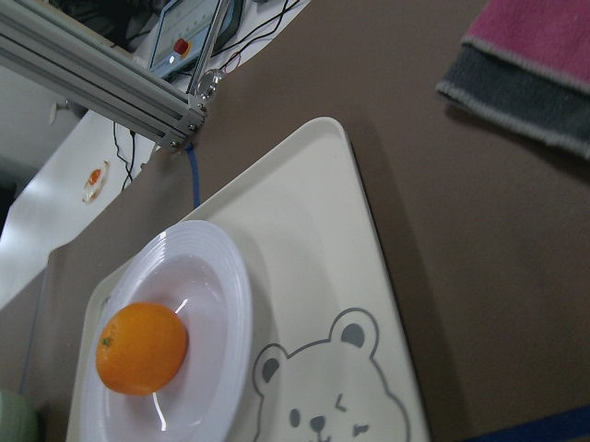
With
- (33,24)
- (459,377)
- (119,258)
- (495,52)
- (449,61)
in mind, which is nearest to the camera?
(459,377)

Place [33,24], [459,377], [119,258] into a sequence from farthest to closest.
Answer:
[119,258] > [33,24] > [459,377]

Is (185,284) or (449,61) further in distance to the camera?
(185,284)

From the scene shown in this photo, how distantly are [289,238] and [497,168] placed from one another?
15.8 cm

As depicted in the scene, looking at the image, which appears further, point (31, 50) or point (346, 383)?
point (31, 50)

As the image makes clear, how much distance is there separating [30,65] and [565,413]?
483 mm

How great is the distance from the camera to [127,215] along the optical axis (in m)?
0.592

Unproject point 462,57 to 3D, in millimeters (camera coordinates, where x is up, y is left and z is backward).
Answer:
(99, -102, -259)

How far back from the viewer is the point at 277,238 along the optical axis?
1.120 feet

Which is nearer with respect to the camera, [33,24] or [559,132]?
[559,132]

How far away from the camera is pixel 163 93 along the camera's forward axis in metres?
0.464

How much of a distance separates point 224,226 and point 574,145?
0.286m

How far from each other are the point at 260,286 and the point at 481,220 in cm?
17.6

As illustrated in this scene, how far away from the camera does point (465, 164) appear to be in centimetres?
24.3

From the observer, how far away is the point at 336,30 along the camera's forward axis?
374 mm

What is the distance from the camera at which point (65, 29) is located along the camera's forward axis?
410 millimetres

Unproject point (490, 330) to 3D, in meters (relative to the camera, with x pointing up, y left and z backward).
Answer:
(-0.053, -0.094, -0.204)

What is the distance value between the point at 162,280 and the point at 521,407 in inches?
12.64

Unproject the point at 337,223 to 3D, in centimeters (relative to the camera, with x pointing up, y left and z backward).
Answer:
(-0.3, -3.0, -29.9)

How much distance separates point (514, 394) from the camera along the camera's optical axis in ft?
0.619

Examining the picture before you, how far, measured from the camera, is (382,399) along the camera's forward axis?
0.760 feet

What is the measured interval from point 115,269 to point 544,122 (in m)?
0.510

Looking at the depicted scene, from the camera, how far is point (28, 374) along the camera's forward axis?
2.242ft
